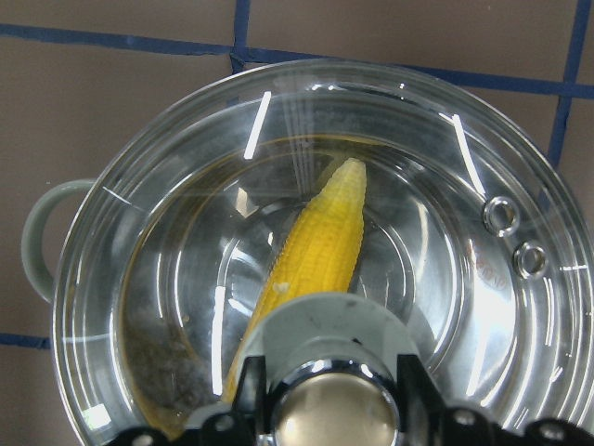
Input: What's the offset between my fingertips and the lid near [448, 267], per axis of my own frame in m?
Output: 0.084 metres right, 0.016 metres up, 0.121 metres forward
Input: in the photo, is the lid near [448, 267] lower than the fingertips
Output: no
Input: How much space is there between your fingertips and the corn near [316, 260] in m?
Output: approximately 0.091 metres
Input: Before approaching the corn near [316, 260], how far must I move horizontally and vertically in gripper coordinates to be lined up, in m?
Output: 0.002 metres left, 0.027 metres up
